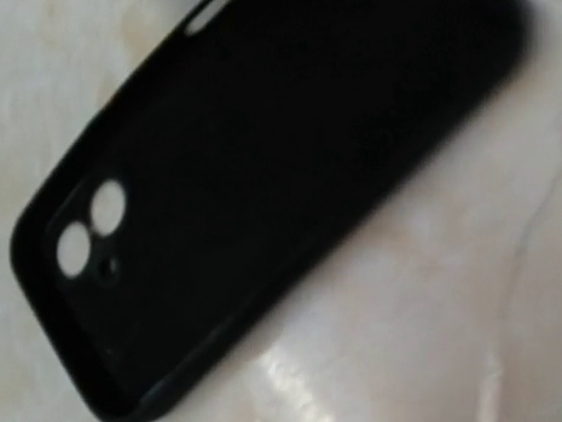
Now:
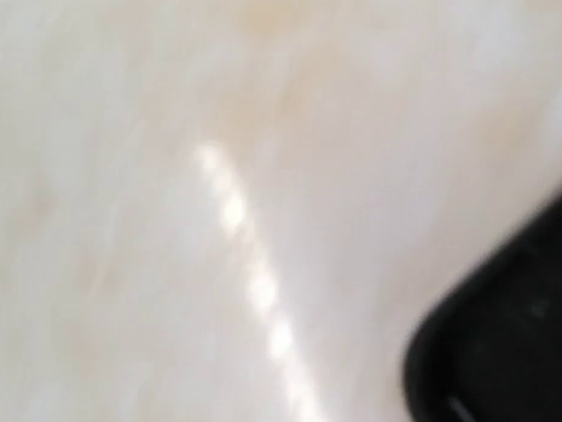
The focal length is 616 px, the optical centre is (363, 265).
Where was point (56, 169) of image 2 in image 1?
out of view
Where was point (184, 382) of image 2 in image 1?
[31, 77]
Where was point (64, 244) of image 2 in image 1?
out of view
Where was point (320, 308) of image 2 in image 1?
[86, 11]
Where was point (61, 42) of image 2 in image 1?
out of view
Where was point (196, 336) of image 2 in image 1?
[35, 54]
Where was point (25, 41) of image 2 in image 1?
out of view
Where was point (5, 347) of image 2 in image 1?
out of view
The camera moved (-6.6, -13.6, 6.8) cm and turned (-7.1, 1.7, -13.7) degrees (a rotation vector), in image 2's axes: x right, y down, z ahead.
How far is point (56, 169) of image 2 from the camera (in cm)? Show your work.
Match in image 1: out of view, so can't triangulate
Depth ~ 12.2 cm
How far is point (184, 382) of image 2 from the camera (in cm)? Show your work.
Match in image 1: (31, 77)
Lens distortion: too large to triangulate
Depth ~ 11.1 cm
